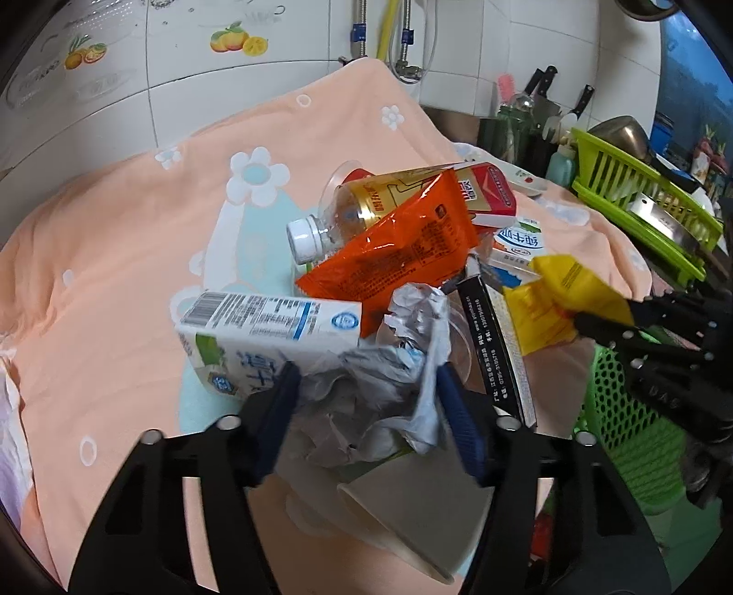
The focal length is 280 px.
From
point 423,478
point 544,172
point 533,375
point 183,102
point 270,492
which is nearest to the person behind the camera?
point 423,478

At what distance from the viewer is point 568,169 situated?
477 millimetres

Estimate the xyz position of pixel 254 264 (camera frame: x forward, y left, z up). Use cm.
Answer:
(28.2, 12.2, 3.3)

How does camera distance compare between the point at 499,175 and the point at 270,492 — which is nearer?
the point at 270,492

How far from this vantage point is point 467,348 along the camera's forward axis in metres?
0.17

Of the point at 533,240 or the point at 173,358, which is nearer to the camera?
the point at 173,358

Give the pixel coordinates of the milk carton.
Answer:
(257, 330)

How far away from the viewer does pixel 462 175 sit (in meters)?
0.19

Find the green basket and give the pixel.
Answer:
(637, 412)

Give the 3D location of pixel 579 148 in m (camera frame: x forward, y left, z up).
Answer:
(0.388, -0.418, 0.292)

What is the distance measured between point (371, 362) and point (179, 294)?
0.789 ft

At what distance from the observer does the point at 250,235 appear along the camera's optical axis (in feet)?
1.05

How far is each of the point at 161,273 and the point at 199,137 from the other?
0.657ft

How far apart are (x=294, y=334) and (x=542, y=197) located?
1.838 feet

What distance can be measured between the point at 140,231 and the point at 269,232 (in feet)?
0.61

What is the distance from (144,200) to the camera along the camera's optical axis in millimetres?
267

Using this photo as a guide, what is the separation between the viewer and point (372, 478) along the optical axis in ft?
0.33

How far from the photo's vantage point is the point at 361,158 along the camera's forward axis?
1.357ft

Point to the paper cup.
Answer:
(412, 503)

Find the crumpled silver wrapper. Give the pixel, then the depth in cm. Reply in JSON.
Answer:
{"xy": [366, 389], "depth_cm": 11.2}

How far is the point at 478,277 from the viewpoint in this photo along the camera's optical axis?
188 mm
